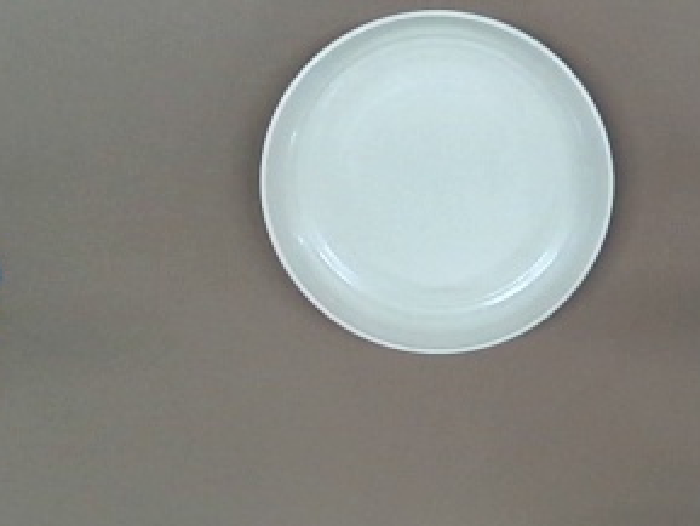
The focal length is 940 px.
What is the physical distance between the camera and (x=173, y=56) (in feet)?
1.791

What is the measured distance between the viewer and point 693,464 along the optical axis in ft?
1.918

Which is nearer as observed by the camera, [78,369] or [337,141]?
[337,141]

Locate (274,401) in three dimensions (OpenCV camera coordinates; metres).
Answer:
(-0.046, 0.087, 0.607)

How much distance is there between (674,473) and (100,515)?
0.378 m

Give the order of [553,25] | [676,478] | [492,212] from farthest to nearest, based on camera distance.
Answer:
[676,478]
[492,212]
[553,25]

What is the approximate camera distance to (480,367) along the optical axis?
1.910 feet

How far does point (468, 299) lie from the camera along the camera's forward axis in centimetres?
56.3

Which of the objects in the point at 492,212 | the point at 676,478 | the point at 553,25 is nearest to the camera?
the point at 553,25

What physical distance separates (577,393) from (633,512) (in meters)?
0.095

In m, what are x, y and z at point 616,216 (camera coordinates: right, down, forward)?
(0.158, -0.027, 0.541)

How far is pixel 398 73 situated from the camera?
525mm

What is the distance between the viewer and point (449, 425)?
1.960ft

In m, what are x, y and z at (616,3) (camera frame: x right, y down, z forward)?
(0.148, -0.144, 0.503)

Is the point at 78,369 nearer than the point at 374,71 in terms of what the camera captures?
No

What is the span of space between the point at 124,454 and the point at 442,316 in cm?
22.9

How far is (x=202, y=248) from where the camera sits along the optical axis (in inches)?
22.86

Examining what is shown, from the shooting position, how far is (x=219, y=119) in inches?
21.81

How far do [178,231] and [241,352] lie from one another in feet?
0.278

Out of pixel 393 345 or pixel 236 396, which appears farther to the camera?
pixel 236 396

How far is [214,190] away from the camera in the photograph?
0.568m

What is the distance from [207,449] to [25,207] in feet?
0.614

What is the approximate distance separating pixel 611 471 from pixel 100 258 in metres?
0.346
